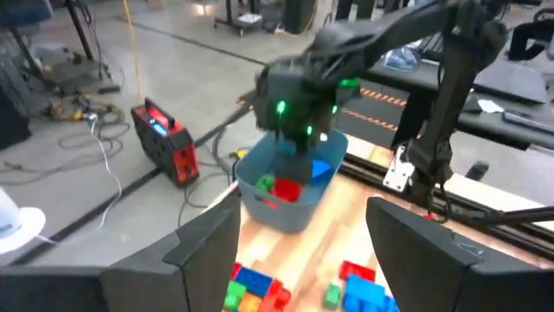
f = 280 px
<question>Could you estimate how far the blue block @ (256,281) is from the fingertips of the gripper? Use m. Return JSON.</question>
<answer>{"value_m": 0.439}</answer>
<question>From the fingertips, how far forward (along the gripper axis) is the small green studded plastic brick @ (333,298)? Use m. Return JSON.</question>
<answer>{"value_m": 0.269}</answer>
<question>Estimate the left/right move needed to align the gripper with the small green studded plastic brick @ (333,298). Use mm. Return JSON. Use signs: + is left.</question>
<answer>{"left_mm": -81}</answer>
